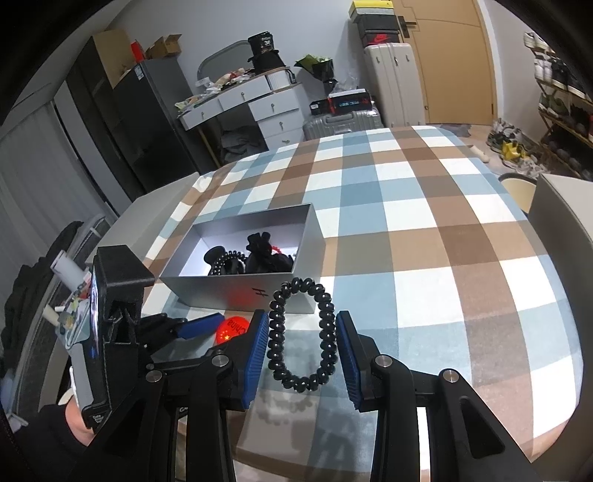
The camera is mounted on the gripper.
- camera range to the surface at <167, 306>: 12in
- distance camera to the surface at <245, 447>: 6in
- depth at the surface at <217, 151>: 71in
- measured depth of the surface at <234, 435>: 6in
